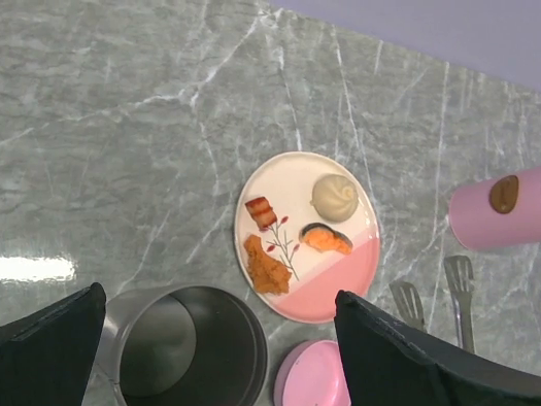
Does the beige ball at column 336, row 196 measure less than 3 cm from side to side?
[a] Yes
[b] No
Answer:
b
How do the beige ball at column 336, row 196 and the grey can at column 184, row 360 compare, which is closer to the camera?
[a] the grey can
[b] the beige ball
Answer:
a
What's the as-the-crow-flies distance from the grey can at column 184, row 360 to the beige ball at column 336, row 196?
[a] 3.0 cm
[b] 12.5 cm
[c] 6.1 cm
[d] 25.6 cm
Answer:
d
